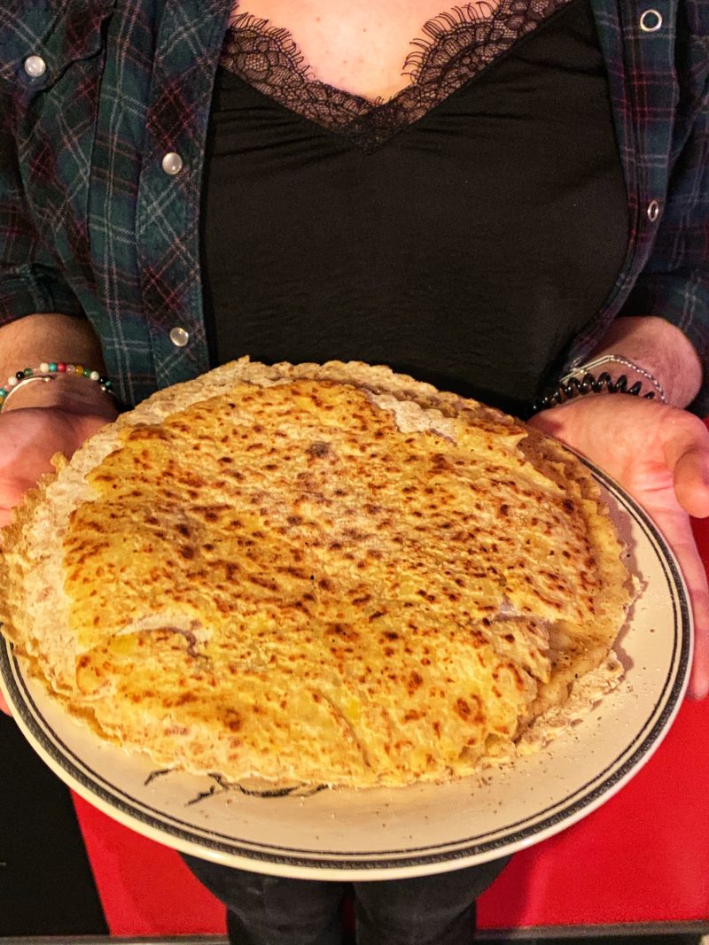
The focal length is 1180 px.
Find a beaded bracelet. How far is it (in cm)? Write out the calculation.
Location: (599, 383)
Endpoints: (534, 402), (655, 377)
Apparent span = √((655 - 534)² + (402 - 377)²) = 124 px
Real span ≈ 5.8 cm
Depth = focal length · real span / apparent span = 1180 · 5.8 / 124 = 55.2 cm
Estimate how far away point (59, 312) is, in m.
0.586
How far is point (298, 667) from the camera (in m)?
0.414
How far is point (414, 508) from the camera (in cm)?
45.7
